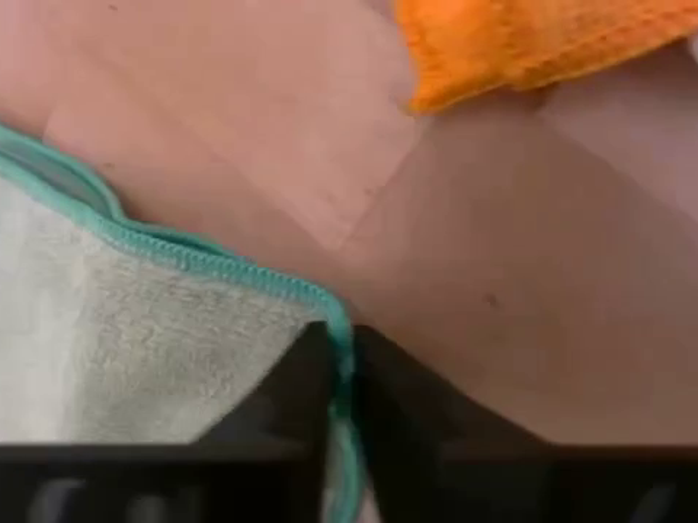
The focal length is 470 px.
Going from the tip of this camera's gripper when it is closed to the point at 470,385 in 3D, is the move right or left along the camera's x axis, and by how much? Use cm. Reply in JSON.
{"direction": "right", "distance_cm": 2.4}

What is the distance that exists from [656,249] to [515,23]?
44 mm

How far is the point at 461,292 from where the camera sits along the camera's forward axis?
9.4cm

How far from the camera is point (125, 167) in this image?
0.390 feet

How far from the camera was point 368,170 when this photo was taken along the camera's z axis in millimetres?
97

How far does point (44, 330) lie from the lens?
13.1 cm

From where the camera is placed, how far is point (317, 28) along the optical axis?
0.097 m

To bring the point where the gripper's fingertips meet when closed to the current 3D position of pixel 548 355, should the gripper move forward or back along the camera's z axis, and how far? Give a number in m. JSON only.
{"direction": "back", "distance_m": 0.020}

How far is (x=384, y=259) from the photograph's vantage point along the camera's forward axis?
9.8cm

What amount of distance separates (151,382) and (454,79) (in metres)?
0.101

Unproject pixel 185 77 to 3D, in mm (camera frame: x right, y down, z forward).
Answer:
(-39, -44, 109)

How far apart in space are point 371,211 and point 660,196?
4.9 centimetres

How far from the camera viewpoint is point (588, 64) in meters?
0.079

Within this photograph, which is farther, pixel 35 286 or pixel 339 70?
pixel 35 286

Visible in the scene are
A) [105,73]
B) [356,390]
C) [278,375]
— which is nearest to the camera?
[278,375]

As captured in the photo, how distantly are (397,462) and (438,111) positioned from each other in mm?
63

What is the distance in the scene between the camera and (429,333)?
0.097 meters

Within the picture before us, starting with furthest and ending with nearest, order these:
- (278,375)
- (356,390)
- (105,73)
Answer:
(105,73) > (356,390) > (278,375)

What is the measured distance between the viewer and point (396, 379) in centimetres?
7.7

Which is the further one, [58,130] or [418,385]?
[58,130]

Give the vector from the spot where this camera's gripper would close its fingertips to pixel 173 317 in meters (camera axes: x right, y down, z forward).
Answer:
(-0.044, -0.003, 0.006)

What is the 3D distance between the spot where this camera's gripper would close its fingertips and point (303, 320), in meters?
0.012

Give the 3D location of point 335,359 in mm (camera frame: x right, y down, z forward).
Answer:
(-3, 20, 97)

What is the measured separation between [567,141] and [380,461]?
0.064 m

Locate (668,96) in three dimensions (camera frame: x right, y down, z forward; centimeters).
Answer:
(5.1, -2.6, 8.0)
